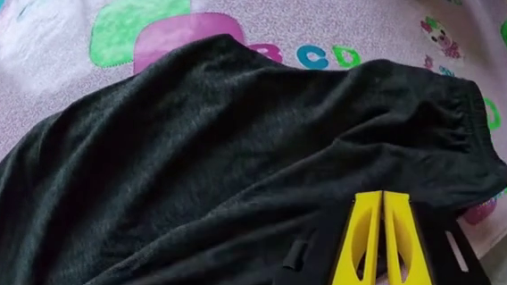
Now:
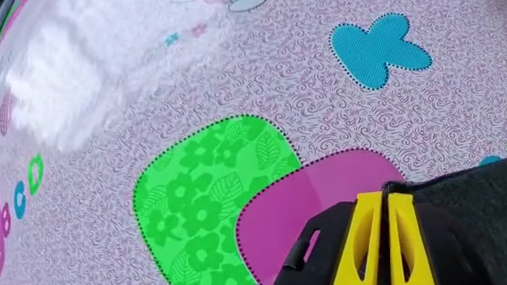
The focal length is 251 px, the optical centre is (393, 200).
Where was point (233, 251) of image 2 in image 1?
[131, 41]
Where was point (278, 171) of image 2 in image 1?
[177, 12]
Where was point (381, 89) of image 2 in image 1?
out of view
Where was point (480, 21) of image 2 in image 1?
out of view
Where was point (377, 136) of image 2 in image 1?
[238, 12]
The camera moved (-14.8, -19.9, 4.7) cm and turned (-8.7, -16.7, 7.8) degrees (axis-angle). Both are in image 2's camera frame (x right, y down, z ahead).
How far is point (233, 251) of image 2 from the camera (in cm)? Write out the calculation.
Match in image 1: (131, 41)
Lens distortion: too large to triangulate
Depth ≈ 15.4 cm
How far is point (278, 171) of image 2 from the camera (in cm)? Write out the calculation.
Match in image 1: (177, 12)
Lens distortion: too large to triangulate
Depth ≈ 17.0 cm
